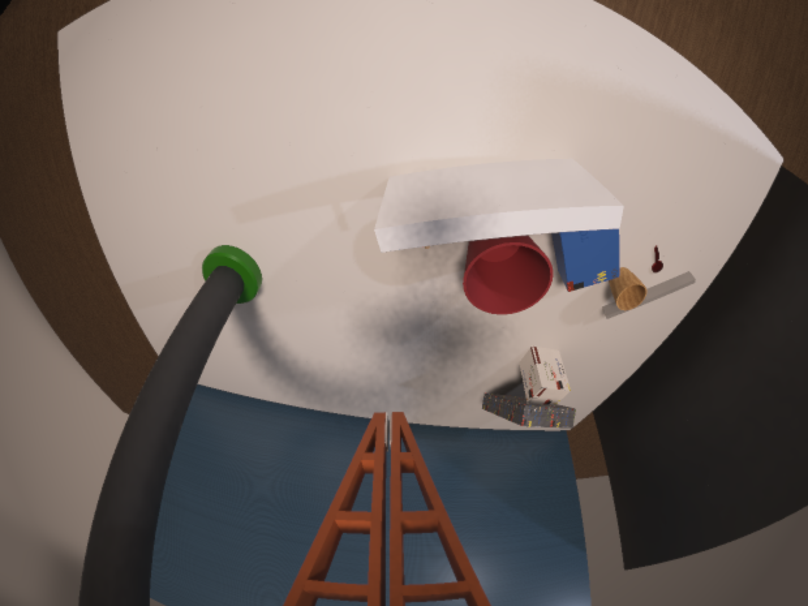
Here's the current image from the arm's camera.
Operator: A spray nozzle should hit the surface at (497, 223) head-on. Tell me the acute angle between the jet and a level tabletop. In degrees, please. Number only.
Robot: 90
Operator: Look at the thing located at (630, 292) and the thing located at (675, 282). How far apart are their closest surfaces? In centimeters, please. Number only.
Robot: 2.5
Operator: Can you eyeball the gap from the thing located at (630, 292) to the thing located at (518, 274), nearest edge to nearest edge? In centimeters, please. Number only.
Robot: 13.0
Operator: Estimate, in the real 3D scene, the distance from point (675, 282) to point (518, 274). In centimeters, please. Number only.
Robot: 27.2
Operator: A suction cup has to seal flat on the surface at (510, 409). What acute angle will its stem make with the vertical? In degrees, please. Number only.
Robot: 89
